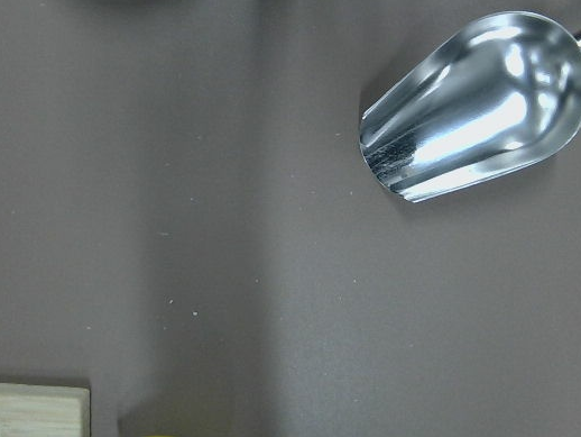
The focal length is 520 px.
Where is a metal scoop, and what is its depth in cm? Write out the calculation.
Pixel: (498, 98)
Endpoints: (491, 16), (539, 160)
Apparent span = √((539 − 491)² + (160 − 16)²) = 152 px
Physical span ≈ 9.7 cm
Depth = focal length × physical span / apparent span = 520 × 9.7 / 152 = 33.2 cm
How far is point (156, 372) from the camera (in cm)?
37.7
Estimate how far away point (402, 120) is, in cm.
34.9
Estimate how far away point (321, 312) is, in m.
0.371
